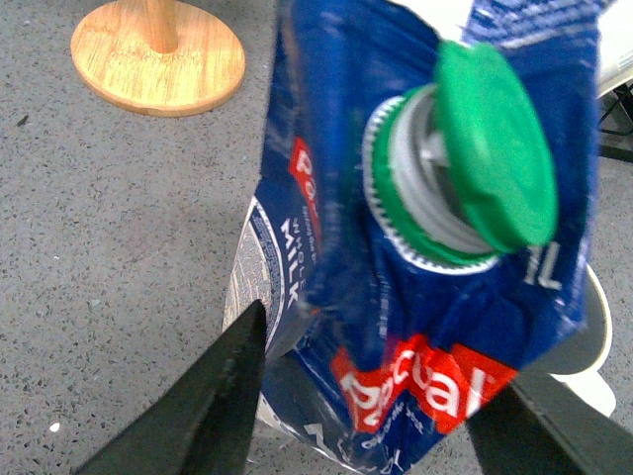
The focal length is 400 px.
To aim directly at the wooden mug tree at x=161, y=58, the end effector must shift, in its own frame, up.
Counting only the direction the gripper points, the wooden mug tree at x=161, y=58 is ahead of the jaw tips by 25.8 cm.
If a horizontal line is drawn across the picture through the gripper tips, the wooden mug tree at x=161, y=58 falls above it.
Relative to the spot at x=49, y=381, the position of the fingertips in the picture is higher.
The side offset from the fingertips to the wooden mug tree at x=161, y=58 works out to 13.0 cm to the left.
